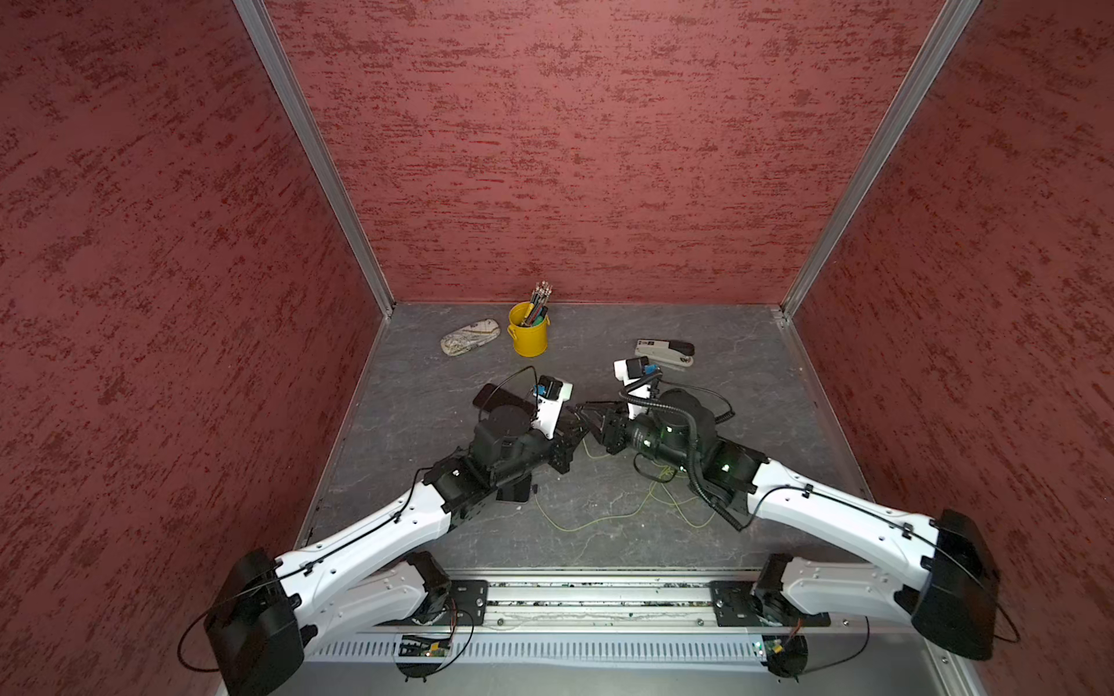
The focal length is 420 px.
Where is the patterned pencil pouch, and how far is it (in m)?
(474, 334), 1.122 m
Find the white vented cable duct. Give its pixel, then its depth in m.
(369, 651), 0.713 m
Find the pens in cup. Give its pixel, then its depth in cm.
(536, 316), 104.9 cm
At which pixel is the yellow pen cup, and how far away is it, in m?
(531, 341), 1.084 m
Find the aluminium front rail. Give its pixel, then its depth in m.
(571, 598), 0.773 m
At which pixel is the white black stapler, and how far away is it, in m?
(668, 352), 1.089 m
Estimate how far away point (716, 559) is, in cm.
81.5
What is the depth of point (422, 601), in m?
0.63
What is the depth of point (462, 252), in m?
1.12
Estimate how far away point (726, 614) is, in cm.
74.9
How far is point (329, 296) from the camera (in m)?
0.97
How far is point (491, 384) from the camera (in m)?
1.06
